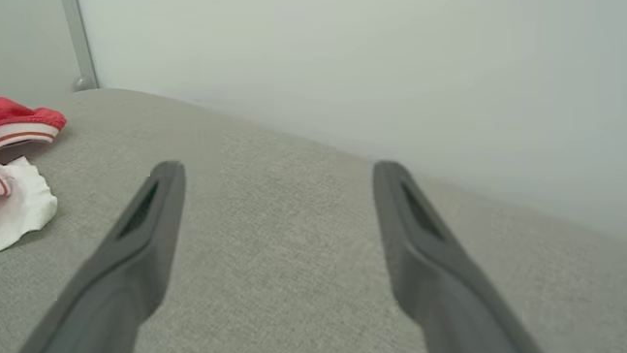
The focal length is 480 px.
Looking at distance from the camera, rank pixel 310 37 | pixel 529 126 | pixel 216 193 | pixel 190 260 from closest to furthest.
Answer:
pixel 190 260 < pixel 216 193 < pixel 529 126 < pixel 310 37

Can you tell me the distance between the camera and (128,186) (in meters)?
0.41

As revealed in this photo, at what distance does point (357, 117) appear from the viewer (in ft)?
2.17

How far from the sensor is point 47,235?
0.35 m

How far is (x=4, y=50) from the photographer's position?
0.80 m

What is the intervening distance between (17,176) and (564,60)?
542mm

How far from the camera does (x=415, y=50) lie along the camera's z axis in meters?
0.58

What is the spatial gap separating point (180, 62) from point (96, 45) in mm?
251

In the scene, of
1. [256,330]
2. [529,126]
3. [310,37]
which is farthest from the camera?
[310,37]

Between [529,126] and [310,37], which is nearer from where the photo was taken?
[529,126]

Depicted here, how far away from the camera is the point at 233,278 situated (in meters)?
0.32

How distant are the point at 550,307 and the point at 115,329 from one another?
0.994 ft

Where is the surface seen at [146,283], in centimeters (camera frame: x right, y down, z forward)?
(-3.0, 1.9, 8.3)

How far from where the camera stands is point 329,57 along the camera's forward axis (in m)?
0.64

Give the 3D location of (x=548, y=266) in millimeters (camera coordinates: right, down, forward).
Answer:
(165, 62, 348)

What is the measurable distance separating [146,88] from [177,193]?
2.838 feet

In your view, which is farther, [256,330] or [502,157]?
[502,157]

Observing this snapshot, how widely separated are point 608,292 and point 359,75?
1.285 feet

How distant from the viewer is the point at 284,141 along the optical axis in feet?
1.68

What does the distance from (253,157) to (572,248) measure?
0.28 m

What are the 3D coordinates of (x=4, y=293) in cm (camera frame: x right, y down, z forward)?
(-20.6, 7.8, 30.0)

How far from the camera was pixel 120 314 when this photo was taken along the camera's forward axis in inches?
2.94
